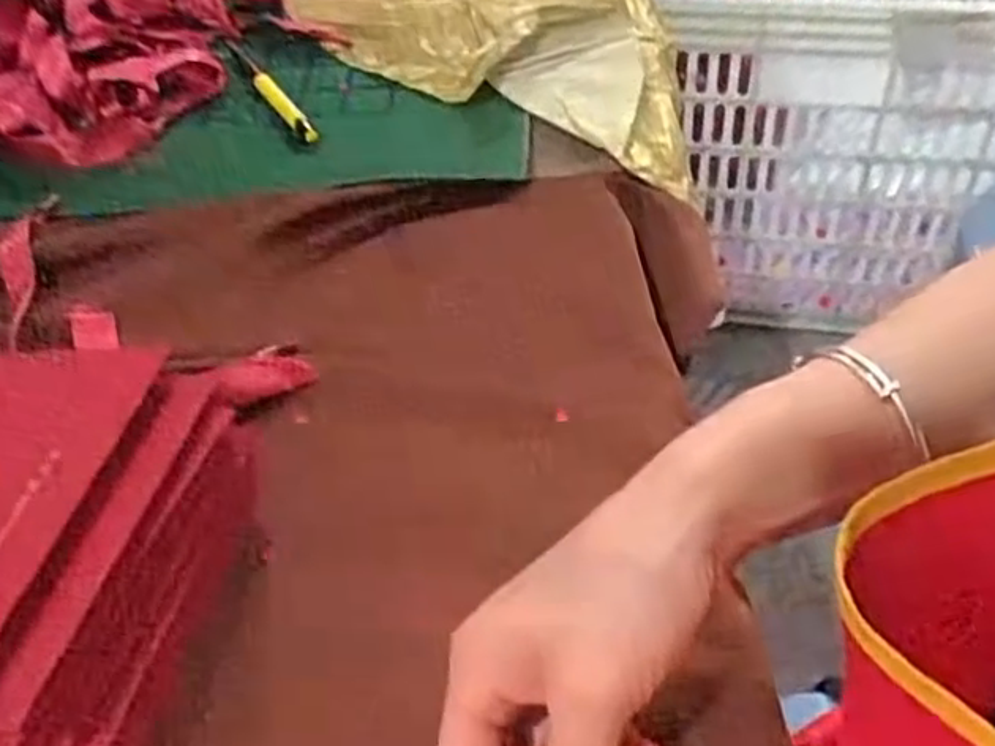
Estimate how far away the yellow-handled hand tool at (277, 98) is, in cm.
59.6
